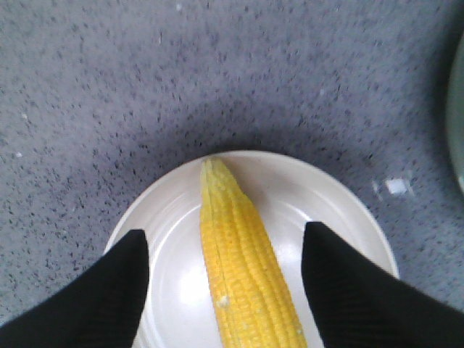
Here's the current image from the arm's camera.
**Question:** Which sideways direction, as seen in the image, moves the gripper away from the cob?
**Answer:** left

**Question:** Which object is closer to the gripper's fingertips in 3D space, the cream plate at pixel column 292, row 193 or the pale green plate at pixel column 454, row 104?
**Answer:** the cream plate

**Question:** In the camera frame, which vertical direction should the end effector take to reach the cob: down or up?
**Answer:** down

